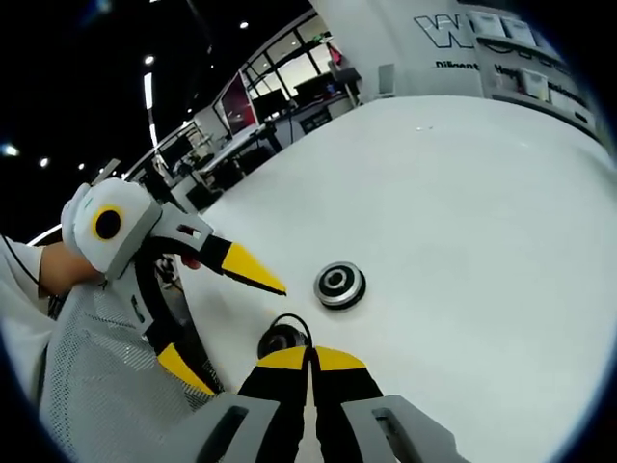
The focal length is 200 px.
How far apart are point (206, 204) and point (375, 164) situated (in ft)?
12.832

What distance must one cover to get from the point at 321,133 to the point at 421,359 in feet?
2.336

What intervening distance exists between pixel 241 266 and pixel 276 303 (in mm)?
86

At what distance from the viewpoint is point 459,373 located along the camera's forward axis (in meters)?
0.089

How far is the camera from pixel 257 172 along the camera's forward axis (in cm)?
59.2

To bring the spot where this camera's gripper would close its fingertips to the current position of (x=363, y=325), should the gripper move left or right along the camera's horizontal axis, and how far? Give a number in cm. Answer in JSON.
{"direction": "right", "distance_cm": 3.8}

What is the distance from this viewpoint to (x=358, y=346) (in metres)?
0.139

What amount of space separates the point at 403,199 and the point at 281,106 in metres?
2.865

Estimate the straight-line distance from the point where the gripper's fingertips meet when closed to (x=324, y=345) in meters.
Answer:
0.032

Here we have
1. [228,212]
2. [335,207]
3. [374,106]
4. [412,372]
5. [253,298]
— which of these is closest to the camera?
[412,372]

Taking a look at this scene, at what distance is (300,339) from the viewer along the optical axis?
0.477 feet

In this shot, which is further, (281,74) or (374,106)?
(281,74)

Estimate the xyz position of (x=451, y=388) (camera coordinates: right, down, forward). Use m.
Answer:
(0.093, 0.094, 0.085)

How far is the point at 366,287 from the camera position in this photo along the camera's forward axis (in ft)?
0.565

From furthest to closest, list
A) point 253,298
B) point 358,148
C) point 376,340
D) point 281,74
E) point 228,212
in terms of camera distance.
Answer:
point 281,74
point 228,212
point 358,148
point 253,298
point 376,340

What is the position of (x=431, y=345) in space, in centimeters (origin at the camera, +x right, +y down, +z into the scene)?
(8.6, 7.1, 11.4)

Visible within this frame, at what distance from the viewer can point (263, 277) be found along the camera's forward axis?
130mm

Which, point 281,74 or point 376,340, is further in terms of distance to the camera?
point 281,74

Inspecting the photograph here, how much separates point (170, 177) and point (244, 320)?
4412mm

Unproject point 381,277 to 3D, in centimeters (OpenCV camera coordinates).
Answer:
(6.3, 2.8, 17.3)

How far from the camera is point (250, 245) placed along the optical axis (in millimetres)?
302

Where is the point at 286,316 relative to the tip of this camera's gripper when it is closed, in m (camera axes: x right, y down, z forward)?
(-0.027, 0.006, 0.060)

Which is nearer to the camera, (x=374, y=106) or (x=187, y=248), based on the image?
(x=187, y=248)

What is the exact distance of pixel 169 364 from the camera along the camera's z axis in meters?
0.099

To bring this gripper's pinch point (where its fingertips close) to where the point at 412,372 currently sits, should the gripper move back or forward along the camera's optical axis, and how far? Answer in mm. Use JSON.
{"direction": "back", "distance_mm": 18}

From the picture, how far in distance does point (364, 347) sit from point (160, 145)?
245.63 inches

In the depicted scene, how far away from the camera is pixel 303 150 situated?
21.72 inches
